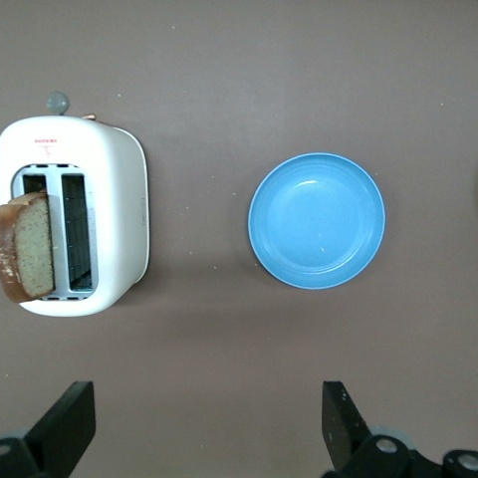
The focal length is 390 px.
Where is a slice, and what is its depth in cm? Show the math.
Position in the image: (22, 239)
Edge pixels: (18, 197), (26, 300)
Size in the image = √((26 - 18)² + (300 - 197)²) = 103 px
Physical size ≈ 10.2 cm
Distance from the camera = focal length · physical size / size in the image = 390 · 10.2 / 103 = 38.6 cm
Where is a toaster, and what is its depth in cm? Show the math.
Position in the image: (88, 163)
Edge pixels: (69, 117), (76, 315)
Size in the image = √((76 - 69)² + (315 - 117)²) = 198 px
Physical size ≈ 21.6 cm
Distance from the camera = focal length · physical size / size in the image = 390 · 21.6 / 198 = 42.5 cm
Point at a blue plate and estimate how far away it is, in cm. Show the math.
Position in the image: (316, 213)
Edge pixels: (248, 220), (384, 220)
Size in the image = 384 - 248 = 136 px
Physical size ≈ 19.8 cm
Distance from the camera = focal length · physical size / size in the image = 390 · 19.8 / 136 = 56.8 cm
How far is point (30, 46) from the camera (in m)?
0.536
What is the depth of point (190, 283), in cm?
59.5
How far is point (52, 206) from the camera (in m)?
0.417
